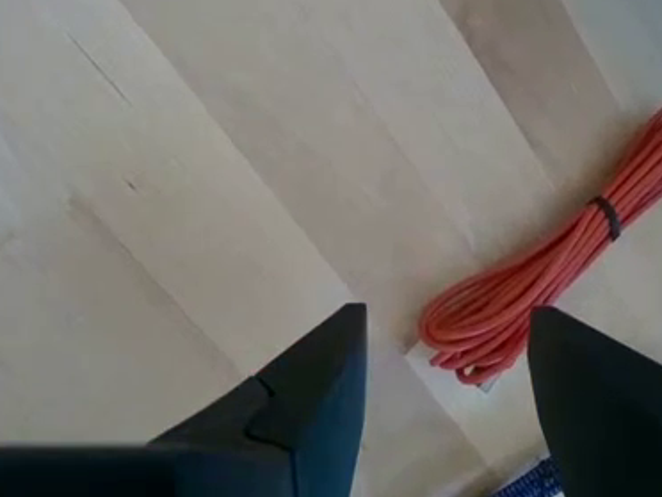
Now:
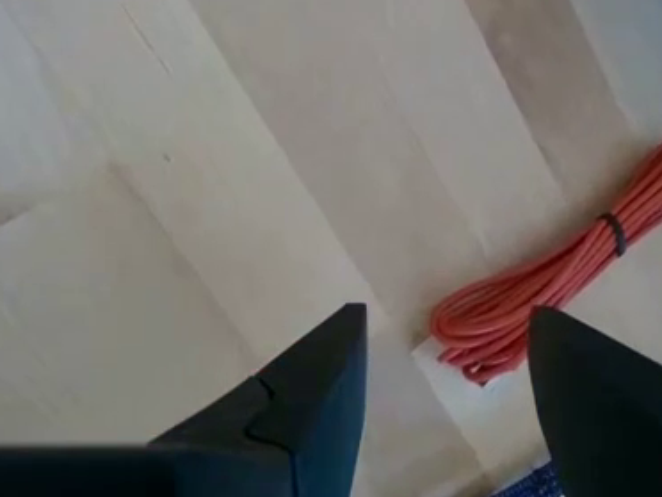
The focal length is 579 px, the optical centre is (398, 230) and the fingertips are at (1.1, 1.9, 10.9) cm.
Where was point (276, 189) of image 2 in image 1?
[247, 206]
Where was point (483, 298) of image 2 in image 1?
[472, 296]
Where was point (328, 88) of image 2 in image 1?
[294, 97]
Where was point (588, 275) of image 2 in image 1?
[582, 262]
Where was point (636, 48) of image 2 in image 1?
[620, 18]
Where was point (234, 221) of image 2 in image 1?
[205, 242]
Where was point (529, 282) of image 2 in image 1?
[520, 276]
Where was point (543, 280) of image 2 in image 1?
[535, 272]
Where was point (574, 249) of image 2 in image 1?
[565, 237]
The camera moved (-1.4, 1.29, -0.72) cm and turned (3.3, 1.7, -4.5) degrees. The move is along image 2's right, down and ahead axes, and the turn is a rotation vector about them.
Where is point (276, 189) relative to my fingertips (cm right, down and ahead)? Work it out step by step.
In image 1: (247, 206)
Lens distortion: small
Without the rotation = (247, 206) rotated by (-3.3, -1.7, 4.5) degrees = (230, 227)
Parallax in x = 230 - 276 = -46 px
Pixels from centre = 230 - 398 = -168 px
Depth = (focal length · move right - pixels from centre · move ahead) / parallax = (579 · (-1.4) - (-168) · (-0.72)) / (-46) = (-810.6 - 120.96) / (-46) = -931.56 / (-46) = 20.3 cm
Right of the camera = (x - centre x) · depth / focal length = (276 - 398) · 20.3 / 579 = -4.3 cm
Down from the camera = (y - centre y) · depth / focal length = (189 - 230) · 20.3 / 579 = -1.4 cm
From the fingertips = (right, down, depth) - fingertips = (-4.3, -1.4, 20.3) - (1.1, 1.9, 10.9) = (-5.4, -3.3, 9.4) cm
Between the fingers? no
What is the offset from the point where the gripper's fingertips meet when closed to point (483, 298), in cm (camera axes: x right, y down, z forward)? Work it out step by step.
In image 1: (472, 296)
Lens distortion: small
Without the rotation = (472, 296) rotated by (-3.3, -1.7, 4.5) degrees = (448, 335)
Parallax in y = 335 - 298 = 37 px
Pixels from centre = 335 - 230 = 105 px
Depth = (focal length · move down - pixels from centre · move ahead) / parallax = (579 · 1.29 - 105 · (-0.72)) / 37 = (746.91 - (-75.6)) / 37 = 822.51 / 37 = 22.2 cm
Right of the camera = (x - centre x) · depth / focal length = (483 - 398) · 22.2 / 579 = 3.3 cm
Down from the camera = (y - centre y) · depth / focal length = (298 - 230) · 22.2 / 579 = 2.6 cm
From the fingertips = (right, down, depth) - fingertips = (3.3, 2.6, 22.2) - (1.1, 1.9, 10.9) = (2.2, 0.7, 11.3) cm
Between the fingers? no
